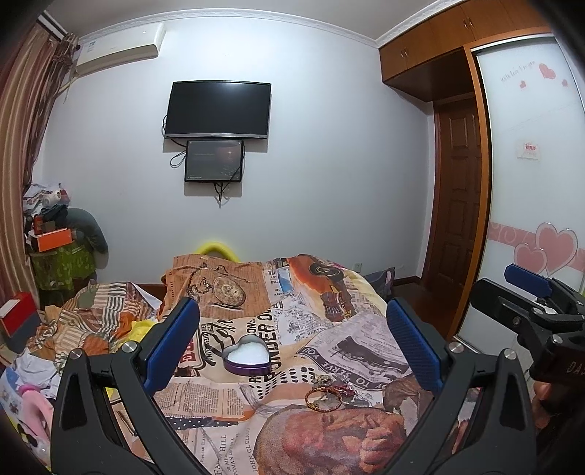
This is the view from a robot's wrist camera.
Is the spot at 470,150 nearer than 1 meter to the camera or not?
no
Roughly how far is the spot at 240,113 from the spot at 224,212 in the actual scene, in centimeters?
71.3
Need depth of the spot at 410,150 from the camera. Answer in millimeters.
1889
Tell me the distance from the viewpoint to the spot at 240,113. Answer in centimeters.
135.1
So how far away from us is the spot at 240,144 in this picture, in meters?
1.402
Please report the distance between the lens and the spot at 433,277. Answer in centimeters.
197.3
